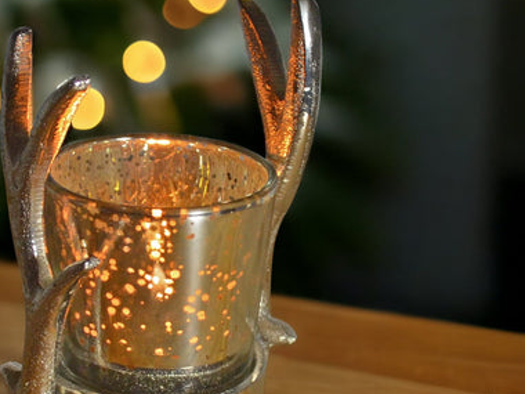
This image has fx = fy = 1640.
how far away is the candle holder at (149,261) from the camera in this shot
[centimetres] 46.8
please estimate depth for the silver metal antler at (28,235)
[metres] 0.477
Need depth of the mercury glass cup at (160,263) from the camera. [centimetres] 46.8
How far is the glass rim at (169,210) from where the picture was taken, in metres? 0.461
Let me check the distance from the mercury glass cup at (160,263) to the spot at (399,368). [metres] 0.115
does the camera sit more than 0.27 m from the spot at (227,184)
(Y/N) Y
